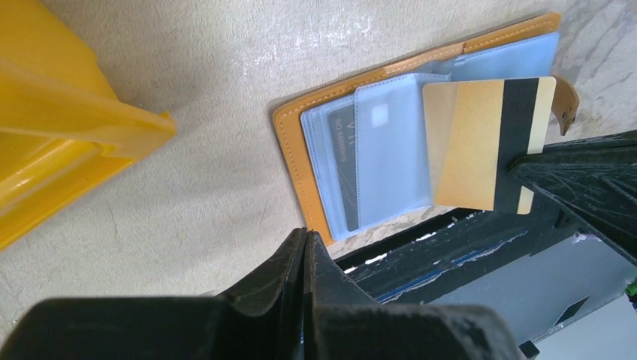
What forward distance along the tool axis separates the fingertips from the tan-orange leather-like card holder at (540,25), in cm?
The tan-orange leather-like card holder at (540,25): 9.5 centimetres.
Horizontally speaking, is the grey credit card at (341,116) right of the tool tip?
Yes.
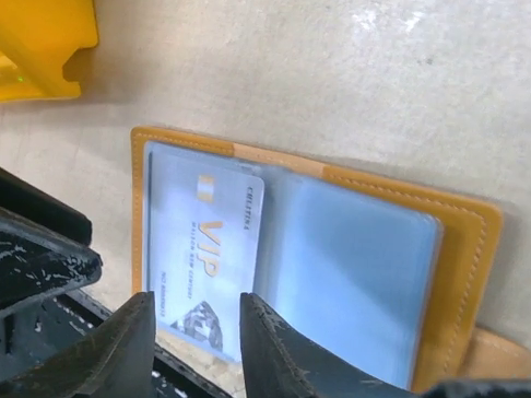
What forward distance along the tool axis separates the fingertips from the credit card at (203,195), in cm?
The credit card at (203,195): 6.6 centimetres.
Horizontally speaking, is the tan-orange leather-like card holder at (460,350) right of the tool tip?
Yes.
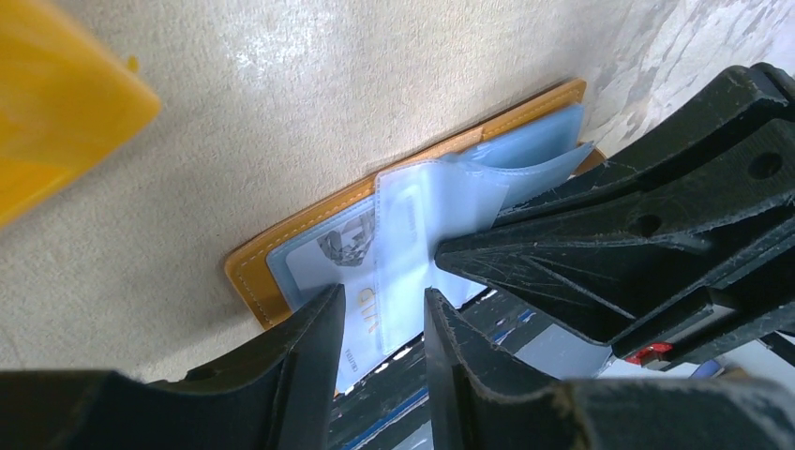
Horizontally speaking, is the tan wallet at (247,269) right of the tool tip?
No.
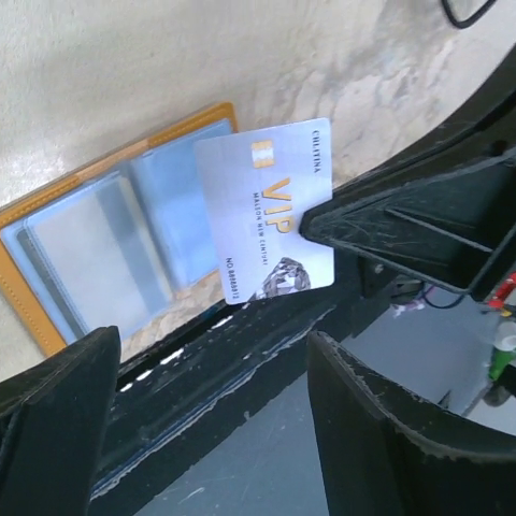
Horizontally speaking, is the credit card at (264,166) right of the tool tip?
Yes.
